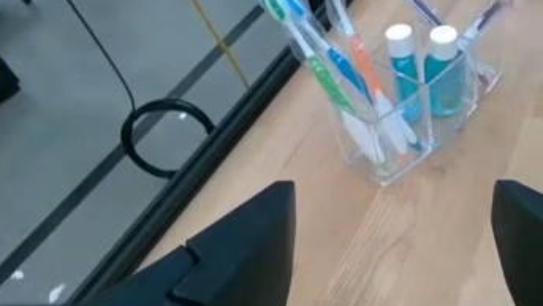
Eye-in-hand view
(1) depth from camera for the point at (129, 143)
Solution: ~163.1 centimetres
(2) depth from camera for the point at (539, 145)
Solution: ~41.2 centimetres
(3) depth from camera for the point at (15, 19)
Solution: ~290.7 centimetres
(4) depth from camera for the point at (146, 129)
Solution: ~190.4 centimetres
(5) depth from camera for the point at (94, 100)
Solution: ~218.0 centimetres
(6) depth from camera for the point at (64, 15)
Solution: ~279.0 centimetres
